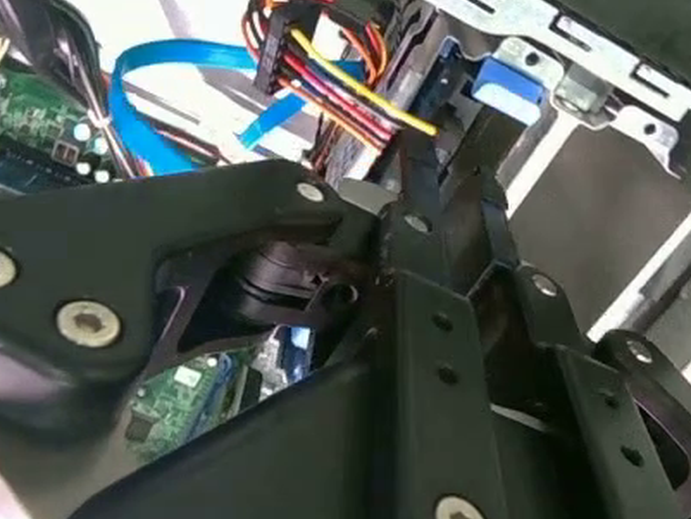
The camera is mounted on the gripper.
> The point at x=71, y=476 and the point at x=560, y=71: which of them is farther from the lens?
point at x=560, y=71
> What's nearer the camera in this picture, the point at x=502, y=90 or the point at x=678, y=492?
point at x=678, y=492
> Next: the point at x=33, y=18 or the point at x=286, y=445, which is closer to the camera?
point at x=286, y=445
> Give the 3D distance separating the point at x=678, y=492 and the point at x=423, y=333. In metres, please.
0.052
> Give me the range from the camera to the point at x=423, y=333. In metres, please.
0.087
